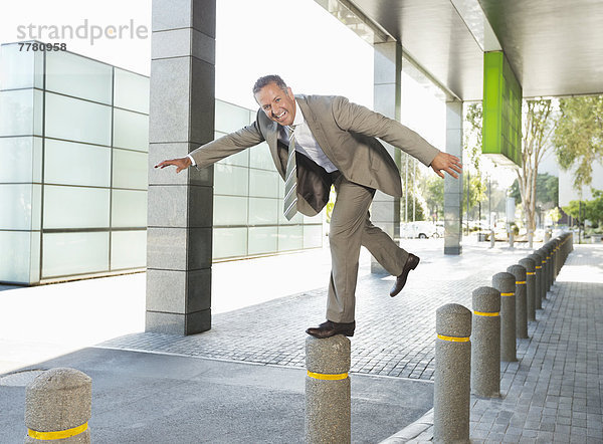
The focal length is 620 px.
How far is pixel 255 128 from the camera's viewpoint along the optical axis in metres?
5.02

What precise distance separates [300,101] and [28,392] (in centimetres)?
266

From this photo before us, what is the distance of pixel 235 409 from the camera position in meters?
5.39

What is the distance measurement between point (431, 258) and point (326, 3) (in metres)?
13.3

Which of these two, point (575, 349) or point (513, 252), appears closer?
point (575, 349)

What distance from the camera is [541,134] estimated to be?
36094 millimetres

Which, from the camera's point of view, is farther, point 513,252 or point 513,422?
point 513,252

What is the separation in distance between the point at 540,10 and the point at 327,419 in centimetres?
1291

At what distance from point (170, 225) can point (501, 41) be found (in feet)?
37.4

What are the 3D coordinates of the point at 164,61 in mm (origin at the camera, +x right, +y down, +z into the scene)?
(-1963, -2294, 8930)

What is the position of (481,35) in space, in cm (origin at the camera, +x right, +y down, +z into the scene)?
(459, -474, 1587)

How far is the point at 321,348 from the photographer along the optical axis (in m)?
3.64

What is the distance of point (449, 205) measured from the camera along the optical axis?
27.4 metres

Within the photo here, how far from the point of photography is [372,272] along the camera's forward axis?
1781cm

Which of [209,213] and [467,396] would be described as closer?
[467,396]

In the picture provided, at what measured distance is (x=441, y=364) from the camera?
15.4ft

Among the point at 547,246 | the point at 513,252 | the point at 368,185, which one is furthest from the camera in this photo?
the point at 513,252

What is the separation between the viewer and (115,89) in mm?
17141

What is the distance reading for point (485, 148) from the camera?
16.7 meters

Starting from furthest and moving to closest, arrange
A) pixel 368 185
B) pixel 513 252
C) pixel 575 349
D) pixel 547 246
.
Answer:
pixel 513 252 → pixel 547 246 → pixel 575 349 → pixel 368 185

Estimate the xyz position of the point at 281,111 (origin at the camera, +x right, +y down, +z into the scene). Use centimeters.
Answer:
(-14, -78, 439)

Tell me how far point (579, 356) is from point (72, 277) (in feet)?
40.5

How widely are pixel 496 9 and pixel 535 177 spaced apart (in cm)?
2674
